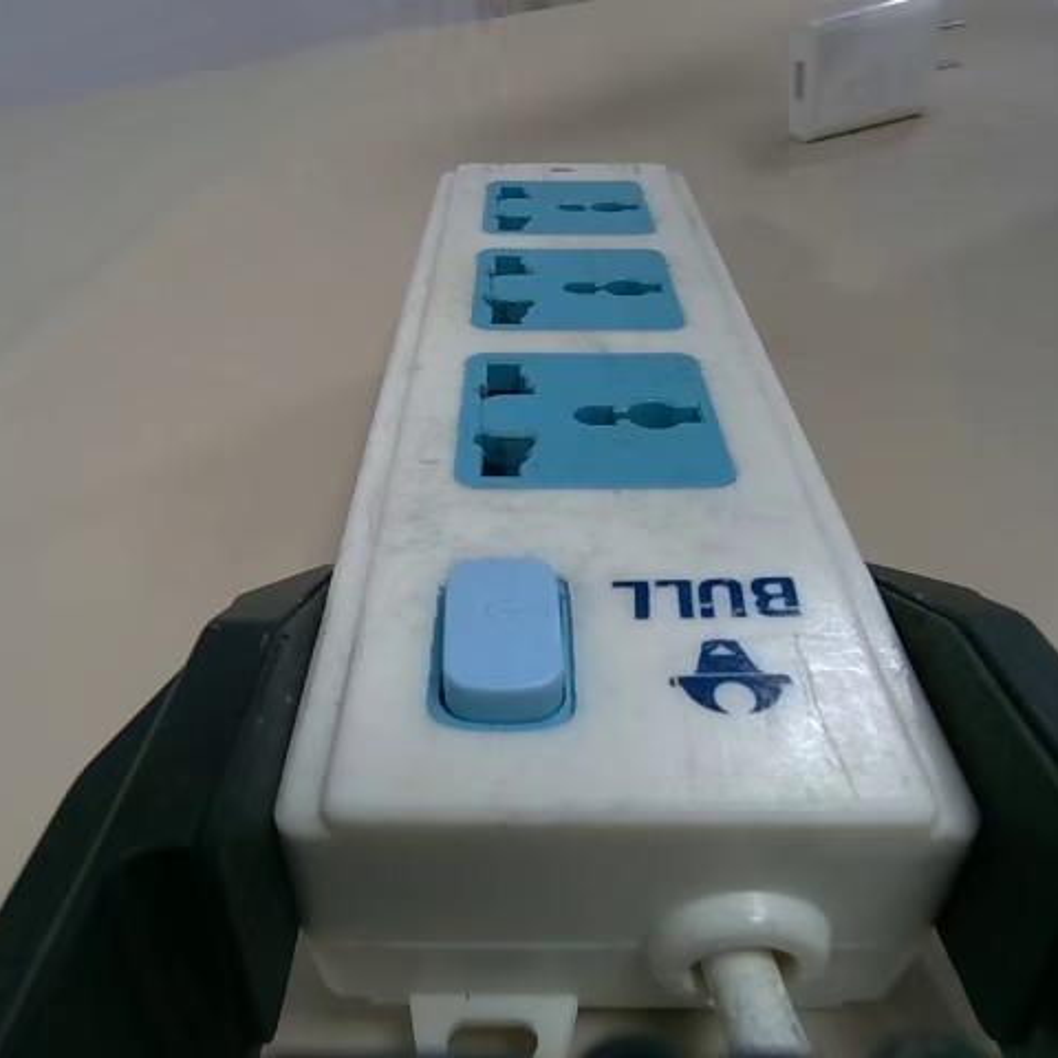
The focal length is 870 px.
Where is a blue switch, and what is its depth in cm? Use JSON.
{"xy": [503, 662], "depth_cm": 7.2}
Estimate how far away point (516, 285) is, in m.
0.141
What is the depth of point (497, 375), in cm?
12.0
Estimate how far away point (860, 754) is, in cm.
6.8
